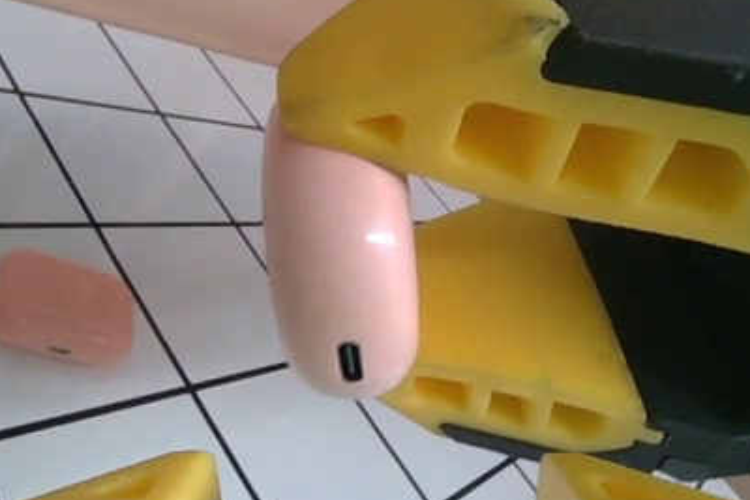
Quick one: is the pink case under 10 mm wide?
no

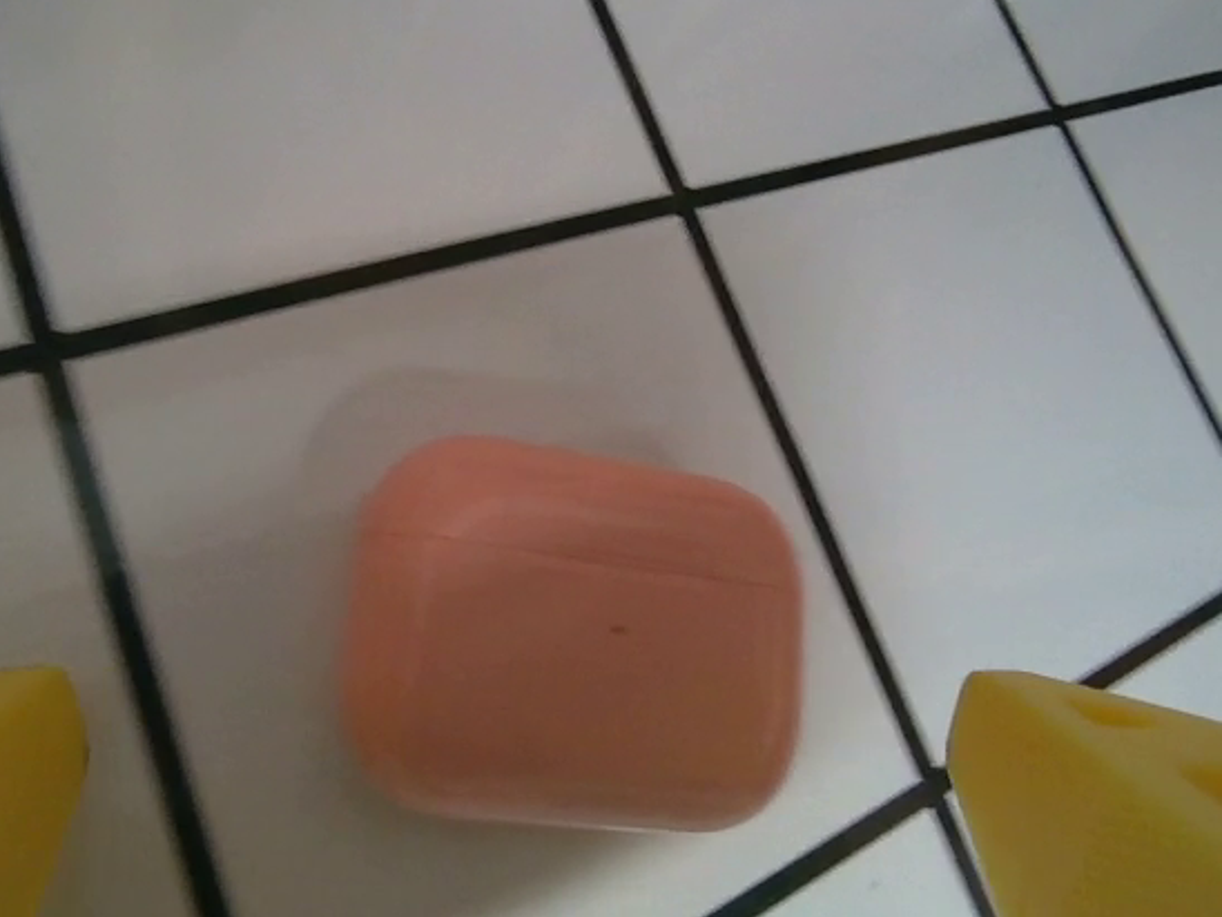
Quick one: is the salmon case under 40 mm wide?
no

